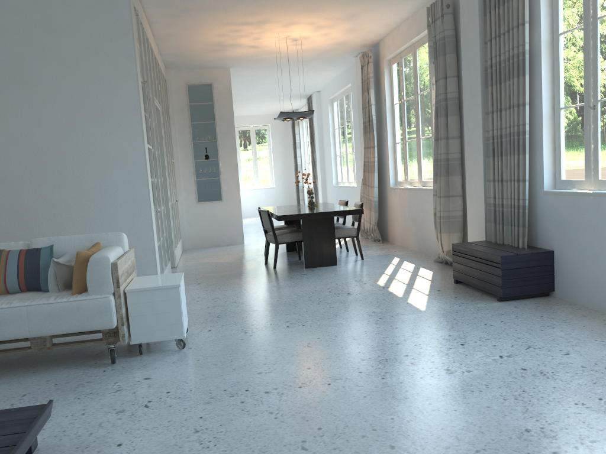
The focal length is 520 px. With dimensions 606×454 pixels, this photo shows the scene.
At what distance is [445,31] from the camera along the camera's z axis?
5.75 meters

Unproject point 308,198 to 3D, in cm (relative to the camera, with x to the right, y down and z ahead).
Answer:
(8, -52, 792)

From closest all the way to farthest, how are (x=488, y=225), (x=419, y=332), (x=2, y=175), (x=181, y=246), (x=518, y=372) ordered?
(x=518, y=372)
(x=419, y=332)
(x=2, y=175)
(x=488, y=225)
(x=181, y=246)

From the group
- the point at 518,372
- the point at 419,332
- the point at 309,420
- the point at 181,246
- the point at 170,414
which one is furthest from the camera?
the point at 181,246

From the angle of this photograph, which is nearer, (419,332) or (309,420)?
(309,420)

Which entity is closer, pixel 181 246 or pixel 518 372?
pixel 518 372

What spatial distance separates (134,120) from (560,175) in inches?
153

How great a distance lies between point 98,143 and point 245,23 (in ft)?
9.65

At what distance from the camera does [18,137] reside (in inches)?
190

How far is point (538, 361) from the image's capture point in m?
3.12

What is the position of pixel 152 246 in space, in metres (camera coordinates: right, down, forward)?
(-1.48, 0.13, 5.14)

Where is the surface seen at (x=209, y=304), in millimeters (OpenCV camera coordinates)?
(-920, 698, 5149)

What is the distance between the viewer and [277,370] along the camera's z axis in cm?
327

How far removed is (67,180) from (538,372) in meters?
4.27

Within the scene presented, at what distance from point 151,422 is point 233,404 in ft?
1.40

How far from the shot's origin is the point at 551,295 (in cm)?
459

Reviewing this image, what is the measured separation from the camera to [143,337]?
371 centimetres

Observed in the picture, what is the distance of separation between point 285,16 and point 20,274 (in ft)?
15.1

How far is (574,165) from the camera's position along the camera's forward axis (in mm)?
4314

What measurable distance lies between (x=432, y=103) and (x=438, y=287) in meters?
2.80

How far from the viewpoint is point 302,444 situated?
7.68 feet

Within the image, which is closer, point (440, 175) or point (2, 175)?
point (2, 175)

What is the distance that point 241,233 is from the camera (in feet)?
32.4
